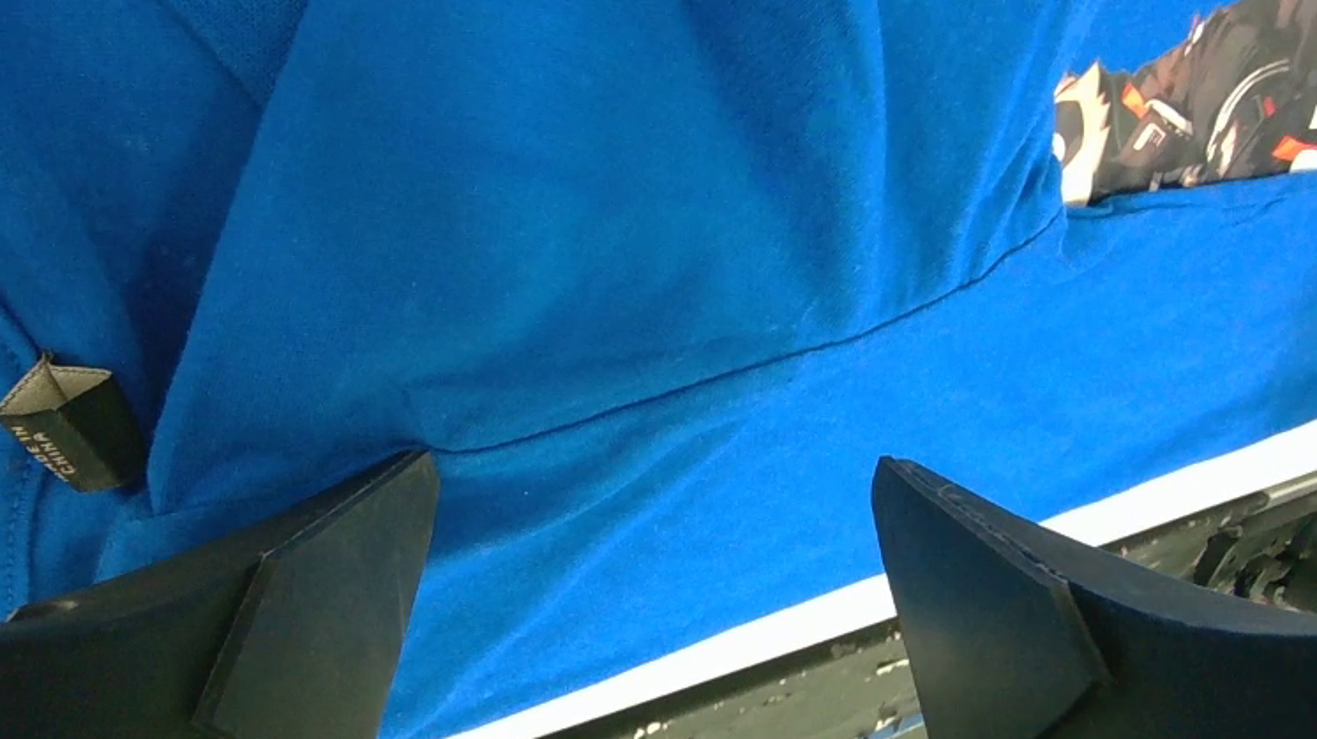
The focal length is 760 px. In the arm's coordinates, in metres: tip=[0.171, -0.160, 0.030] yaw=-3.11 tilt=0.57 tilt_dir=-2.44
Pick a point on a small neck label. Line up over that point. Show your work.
Small neck label: at (71, 424)
Spot straight below the gripper: (617, 433)
Offset right in the picture ≈ -0.088 m
Offset up in the picture ≈ 0.027 m
Picture right, in the arm's axes = (cos(yaw), sin(yaw)) = (cos(-3.11), sin(-3.11)) = (-1.000, -0.032)
Picture up, in the arm's axes = (-sin(yaw), cos(yaw)) = (0.032, -1.000)
Move = offset right · picture right + offset up · picture up = -0.088 · (-1.000, -0.032) + 0.027 · (0.032, -1.000) = (0.089, -0.024) m
Goal = tip + move = (0.171, -0.160) + (0.089, -0.024) = (0.260, -0.184) m
Distance to move = √(0.089² + (-0.024)²) = 0.092 m
Lined up already (within 0.02 m)? 0.092 ≥ 0.02, so no
